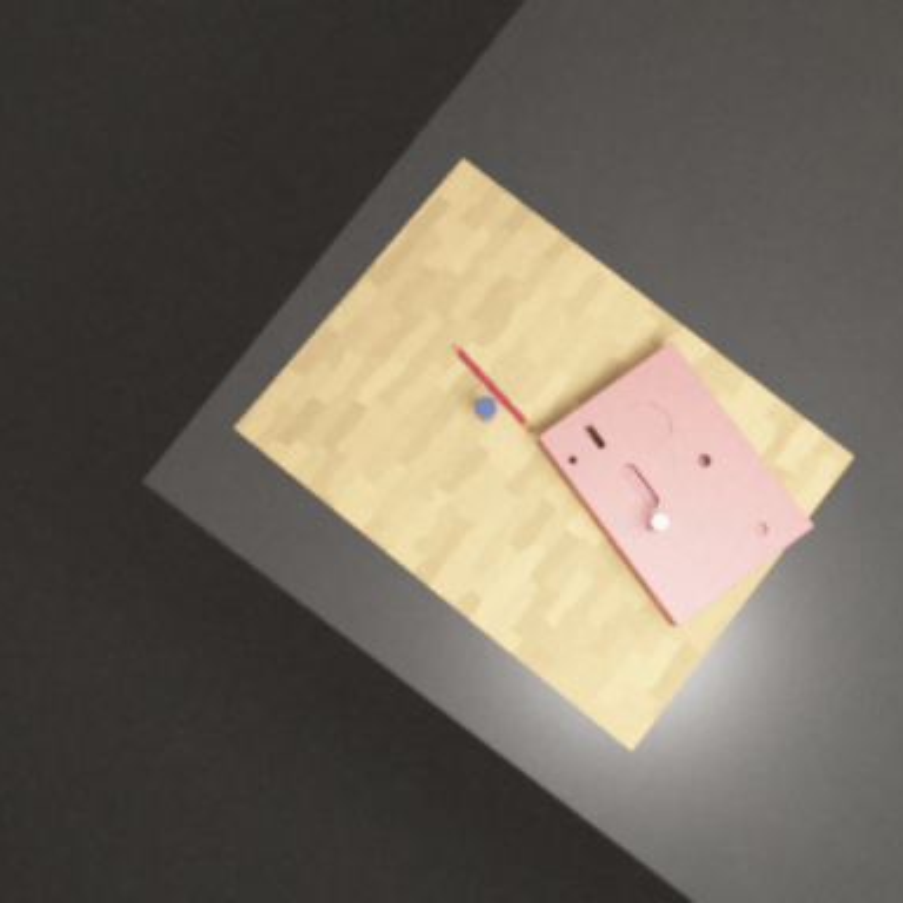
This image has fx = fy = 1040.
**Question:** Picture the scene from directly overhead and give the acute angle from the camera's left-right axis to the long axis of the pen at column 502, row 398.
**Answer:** roughly 48°

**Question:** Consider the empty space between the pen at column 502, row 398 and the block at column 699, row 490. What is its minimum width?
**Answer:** roughly 1.0cm

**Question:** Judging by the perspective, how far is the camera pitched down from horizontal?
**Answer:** roughly 81°

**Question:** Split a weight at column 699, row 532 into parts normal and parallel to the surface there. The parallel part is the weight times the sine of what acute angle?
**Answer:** roughly 0°

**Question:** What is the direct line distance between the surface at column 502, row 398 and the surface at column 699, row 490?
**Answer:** roughly 18.8cm

